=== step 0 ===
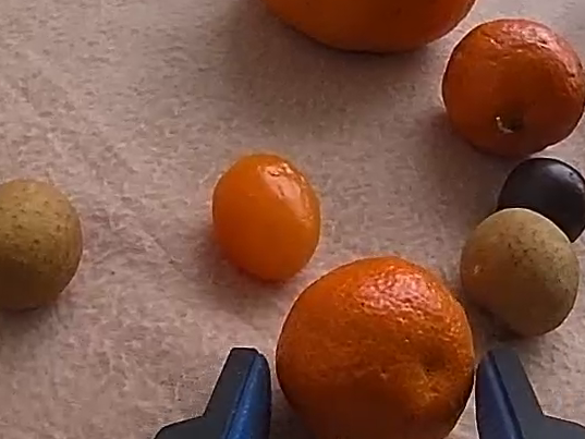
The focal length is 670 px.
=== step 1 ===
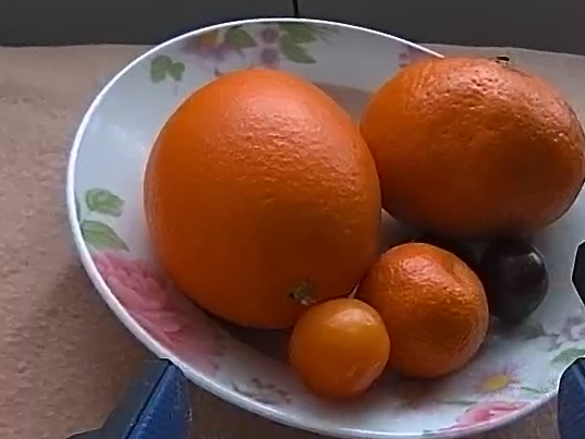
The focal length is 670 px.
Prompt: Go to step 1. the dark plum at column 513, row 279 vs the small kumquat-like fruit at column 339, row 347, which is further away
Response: The dark plum

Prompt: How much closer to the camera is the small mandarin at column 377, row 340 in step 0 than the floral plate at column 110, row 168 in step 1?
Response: 8.5 cm

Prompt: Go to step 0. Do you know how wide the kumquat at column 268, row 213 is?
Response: 2.4 cm

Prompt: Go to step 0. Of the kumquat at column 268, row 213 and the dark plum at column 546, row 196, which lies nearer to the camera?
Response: The kumquat

